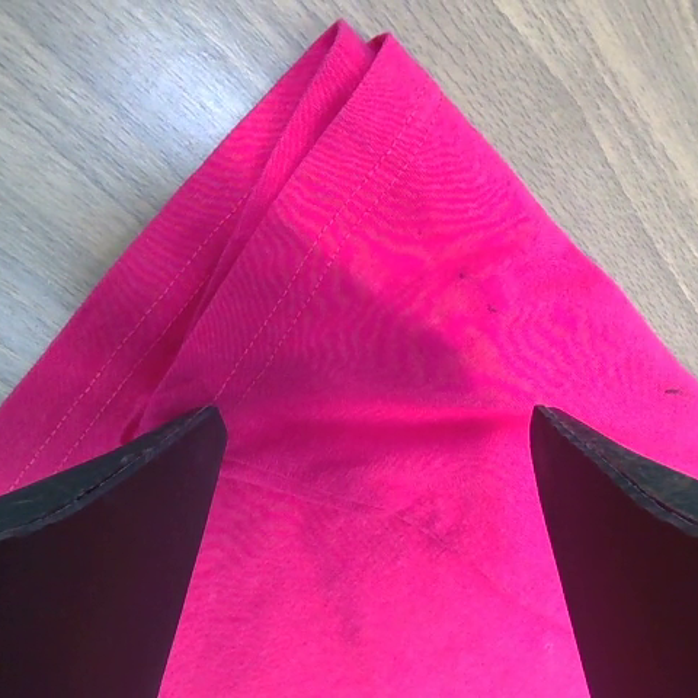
- Which side of the fingers is the red cloth seen at (354,282) on, and how far over?
- left 0.007 m
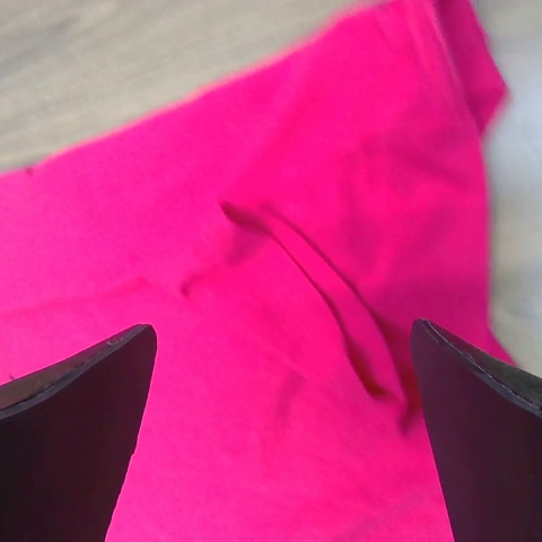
- Which side of the fingers is the red cloth seen at (296,213) on, and how far over?
- right 0.005 m
